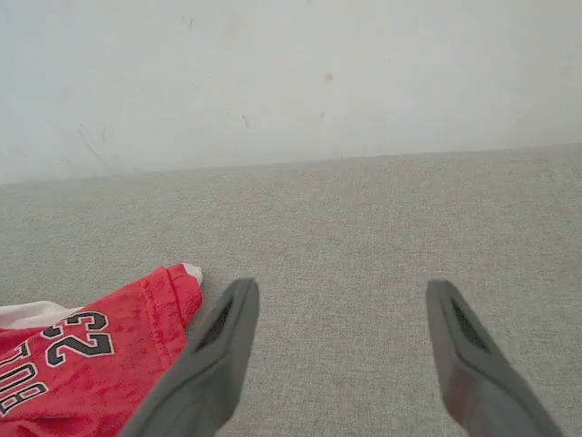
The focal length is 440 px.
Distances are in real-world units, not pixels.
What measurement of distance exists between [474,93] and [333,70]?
0.558ft

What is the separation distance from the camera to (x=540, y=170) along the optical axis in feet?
1.196

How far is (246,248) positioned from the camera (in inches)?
13.58

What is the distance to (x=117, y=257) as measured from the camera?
372mm

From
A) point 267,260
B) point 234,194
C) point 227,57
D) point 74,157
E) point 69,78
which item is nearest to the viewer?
point 267,260

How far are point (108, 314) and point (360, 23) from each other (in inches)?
15.73

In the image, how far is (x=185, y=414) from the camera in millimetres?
71

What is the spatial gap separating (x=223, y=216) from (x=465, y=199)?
20.4 centimetres

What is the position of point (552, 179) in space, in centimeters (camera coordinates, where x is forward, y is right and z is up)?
(34.8, 21.9, 3.3)

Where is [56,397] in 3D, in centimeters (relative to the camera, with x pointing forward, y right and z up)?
(22.5, -11.4, -8.8)

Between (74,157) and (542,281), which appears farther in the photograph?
(74,157)

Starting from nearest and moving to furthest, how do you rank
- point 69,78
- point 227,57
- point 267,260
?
1. point 267,260
2. point 227,57
3. point 69,78

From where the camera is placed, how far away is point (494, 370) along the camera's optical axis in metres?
0.076

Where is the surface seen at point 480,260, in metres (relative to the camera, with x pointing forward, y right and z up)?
(0.281, 0.125, -0.028)

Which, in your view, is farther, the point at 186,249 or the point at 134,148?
the point at 134,148

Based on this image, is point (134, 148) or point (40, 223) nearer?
point (40, 223)

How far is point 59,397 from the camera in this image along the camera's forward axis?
0.738 ft

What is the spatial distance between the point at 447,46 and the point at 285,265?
0.330m

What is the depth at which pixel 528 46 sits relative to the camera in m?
0.456

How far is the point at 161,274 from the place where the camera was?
0.291m

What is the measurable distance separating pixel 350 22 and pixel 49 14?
37.8 centimetres

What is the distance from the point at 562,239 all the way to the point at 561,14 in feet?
0.930

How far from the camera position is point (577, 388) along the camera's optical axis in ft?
0.648
